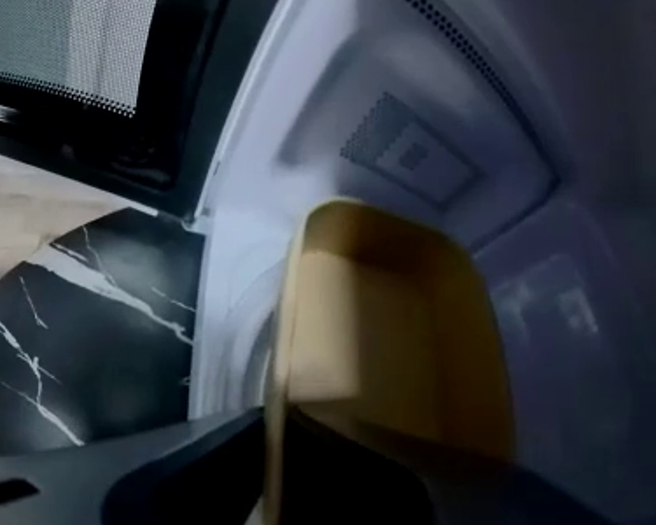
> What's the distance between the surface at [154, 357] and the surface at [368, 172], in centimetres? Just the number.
19.9
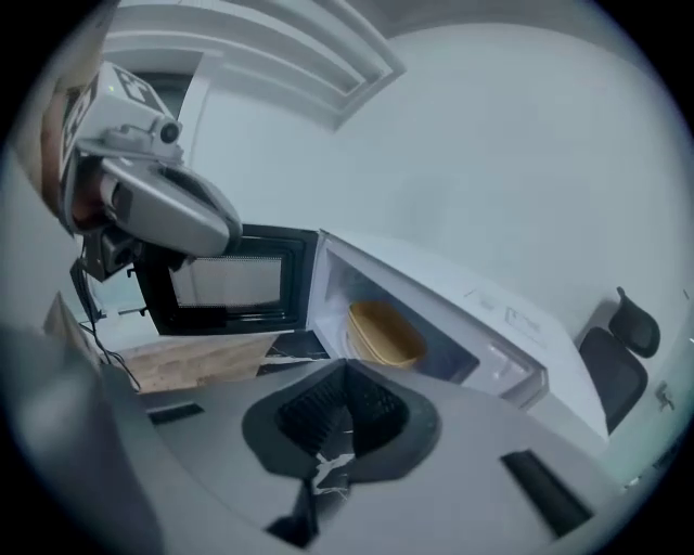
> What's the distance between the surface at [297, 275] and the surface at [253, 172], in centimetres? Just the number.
96.2
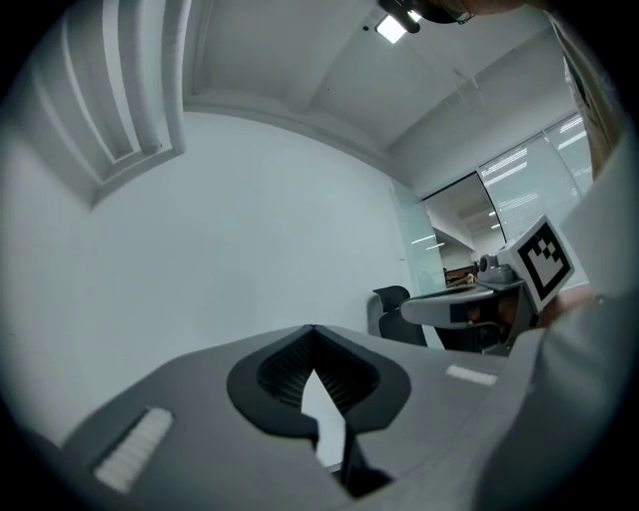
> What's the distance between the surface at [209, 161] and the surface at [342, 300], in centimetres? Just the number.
119.3
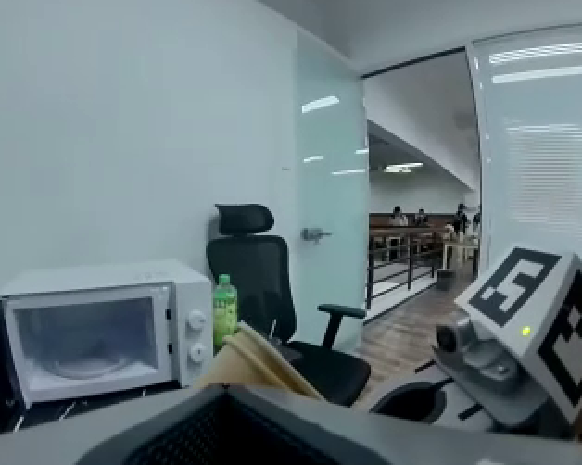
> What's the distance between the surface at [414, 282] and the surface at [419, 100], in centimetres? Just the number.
262.1
